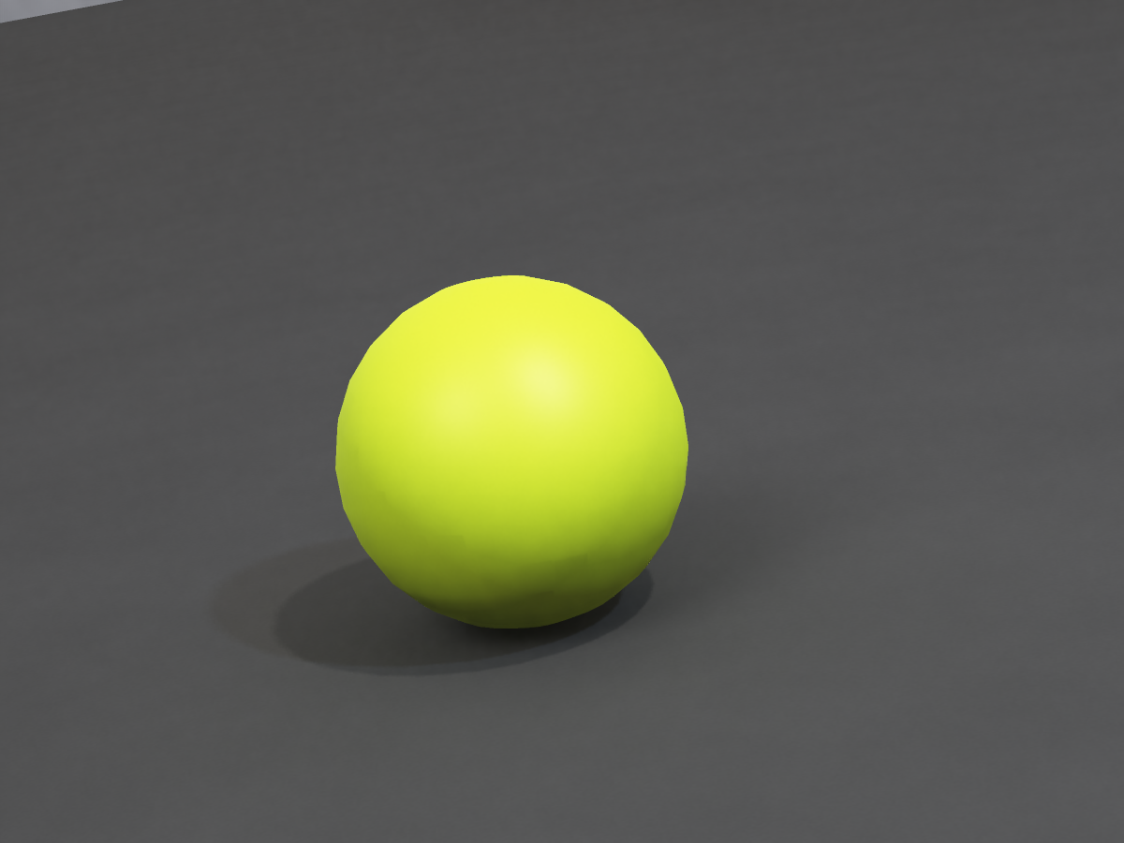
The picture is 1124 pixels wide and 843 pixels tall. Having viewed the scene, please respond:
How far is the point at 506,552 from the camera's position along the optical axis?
0.362 m

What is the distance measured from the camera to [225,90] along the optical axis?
155.3 centimetres

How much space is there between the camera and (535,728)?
0.350 metres

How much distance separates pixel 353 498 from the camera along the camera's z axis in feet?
1.235

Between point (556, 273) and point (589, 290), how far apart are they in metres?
0.038

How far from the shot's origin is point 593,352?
0.367 meters

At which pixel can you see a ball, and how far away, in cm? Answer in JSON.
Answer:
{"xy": [511, 452], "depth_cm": 35.8}

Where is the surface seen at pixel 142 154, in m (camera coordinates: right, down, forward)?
(-0.253, -0.162, 1.243)

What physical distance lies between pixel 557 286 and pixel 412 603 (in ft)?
0.253

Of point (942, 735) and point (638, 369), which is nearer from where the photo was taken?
point (942, 735)

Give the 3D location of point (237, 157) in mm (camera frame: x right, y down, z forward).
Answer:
(-182, -148, 1153)

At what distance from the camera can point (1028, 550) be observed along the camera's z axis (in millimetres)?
391

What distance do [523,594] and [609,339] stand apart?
0.159 feet

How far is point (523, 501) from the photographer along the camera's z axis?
1.177ft

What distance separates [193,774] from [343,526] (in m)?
0.126

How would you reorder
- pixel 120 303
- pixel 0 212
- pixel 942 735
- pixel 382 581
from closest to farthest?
pixel 942 735 → pixel 382 581 → pixel 120 303 → pixel 0 212

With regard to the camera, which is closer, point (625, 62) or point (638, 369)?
point (638, 369)

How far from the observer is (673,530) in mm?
435
